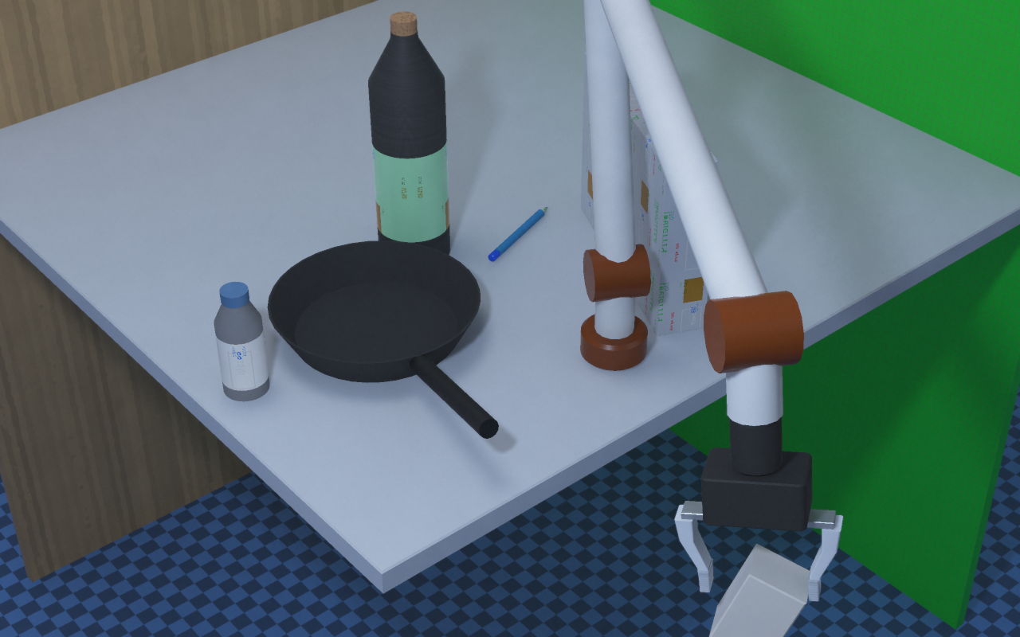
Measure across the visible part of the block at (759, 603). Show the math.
True size ≈ 5.9 cm
Opposite edges: (730, 585), (791, 623)
Size in pixels = √((791 - 730)² + (623 - 585)²) = 72 px
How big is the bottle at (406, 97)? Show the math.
True size ≈ 27.9 cm
Opposite edges: (404, 12), (412, 242)
Size in pixels = √((412 - 404)² + (242 - 12)²) = 230 px
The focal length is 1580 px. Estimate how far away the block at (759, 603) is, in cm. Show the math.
Depth = focal length × true size / size in pixels = 1580 × 5.9 / 72 = 129.5 cm
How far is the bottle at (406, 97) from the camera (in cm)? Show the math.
Depth = focal length × true size / size in pixels = 1580 × 27.9 / 230 = 191.7 cm
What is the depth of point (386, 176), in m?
1.843
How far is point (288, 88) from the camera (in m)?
2.290
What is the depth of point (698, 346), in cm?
178.4
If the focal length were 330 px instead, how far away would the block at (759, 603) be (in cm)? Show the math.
Depth = focal length × true size / size in pixels = 330 × 5.9 / 72 = 27.0 cm
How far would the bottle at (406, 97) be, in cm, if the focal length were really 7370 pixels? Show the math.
Depth = focal length × true size / size in pixels = 7370 × 27.9 / 230 = 894.0 cm
